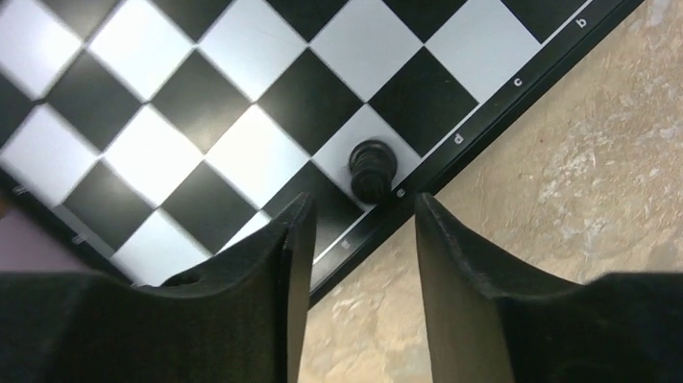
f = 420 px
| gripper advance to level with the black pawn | 1.6 centimetres. |
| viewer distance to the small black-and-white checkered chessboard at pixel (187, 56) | 16.4 centimetres. |
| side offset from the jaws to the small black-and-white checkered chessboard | Left: 7.0 centimetres. |
